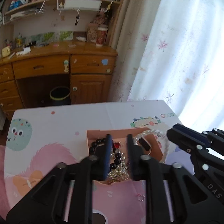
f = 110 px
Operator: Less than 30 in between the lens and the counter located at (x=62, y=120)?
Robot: yes
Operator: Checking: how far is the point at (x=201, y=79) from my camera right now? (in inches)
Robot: 11
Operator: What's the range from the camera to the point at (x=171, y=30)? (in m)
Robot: 0.32
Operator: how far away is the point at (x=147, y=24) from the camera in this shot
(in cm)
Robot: 42
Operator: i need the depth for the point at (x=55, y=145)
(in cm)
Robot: 24
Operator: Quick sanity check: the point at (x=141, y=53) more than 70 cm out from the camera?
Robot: no
